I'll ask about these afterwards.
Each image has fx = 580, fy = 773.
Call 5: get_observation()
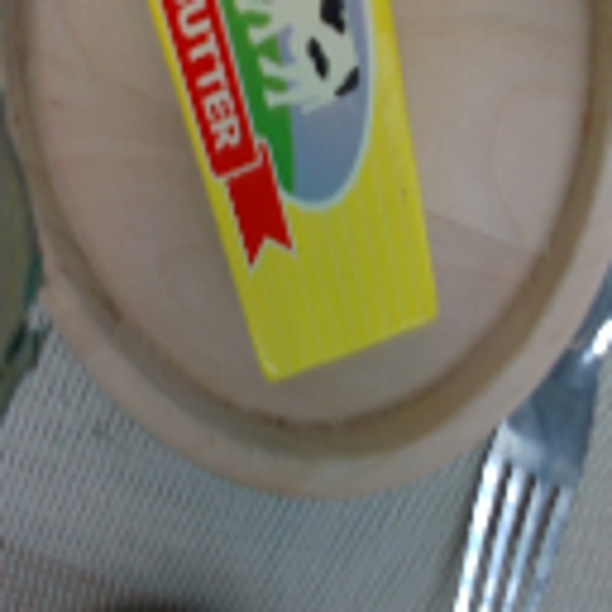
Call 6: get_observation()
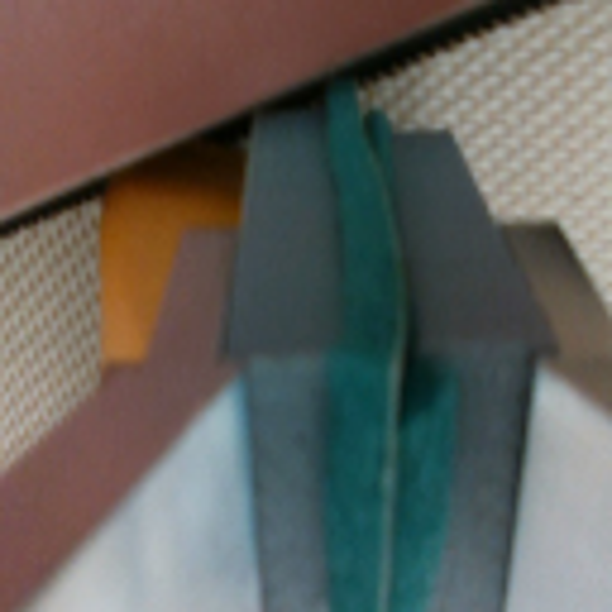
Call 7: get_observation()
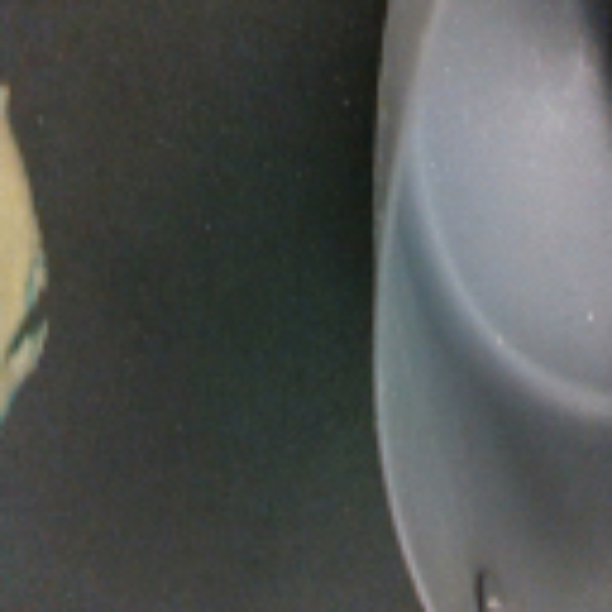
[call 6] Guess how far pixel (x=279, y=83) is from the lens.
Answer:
approx. 7.5 centimetres
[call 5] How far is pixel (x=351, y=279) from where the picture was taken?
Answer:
approx. 9.8 centimetres
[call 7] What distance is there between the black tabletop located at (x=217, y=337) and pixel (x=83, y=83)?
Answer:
approx. 4.4 centimetres
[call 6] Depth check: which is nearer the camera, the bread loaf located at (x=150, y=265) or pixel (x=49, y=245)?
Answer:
the bread loaf located at (x=150, y=265)
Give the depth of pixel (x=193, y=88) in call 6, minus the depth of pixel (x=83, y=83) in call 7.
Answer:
-2.4 centimetres
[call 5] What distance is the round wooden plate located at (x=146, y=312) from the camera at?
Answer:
approx. 12.5 centimetres
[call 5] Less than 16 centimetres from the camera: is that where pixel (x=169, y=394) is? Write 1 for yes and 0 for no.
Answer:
1
